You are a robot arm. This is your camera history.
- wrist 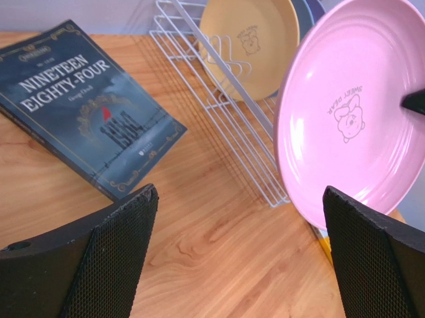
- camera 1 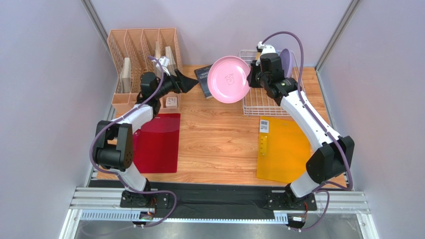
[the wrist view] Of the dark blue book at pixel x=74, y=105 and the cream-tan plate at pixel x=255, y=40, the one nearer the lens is the dark blue book.
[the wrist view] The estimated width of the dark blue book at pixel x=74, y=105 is 21.0 cm.
